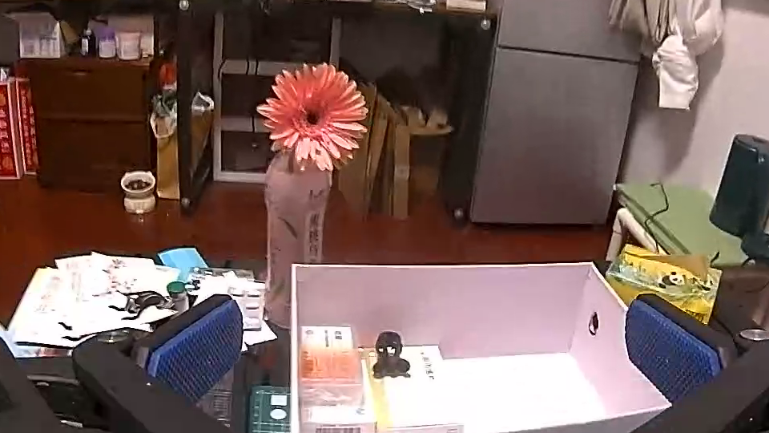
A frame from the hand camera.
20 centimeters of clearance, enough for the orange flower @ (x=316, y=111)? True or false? true
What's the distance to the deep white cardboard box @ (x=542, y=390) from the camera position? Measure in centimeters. approximately 54.0 centimeters
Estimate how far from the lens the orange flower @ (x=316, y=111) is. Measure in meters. approximately 0.531 meters
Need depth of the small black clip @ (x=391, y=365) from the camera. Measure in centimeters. approximately 50.7 centimeters
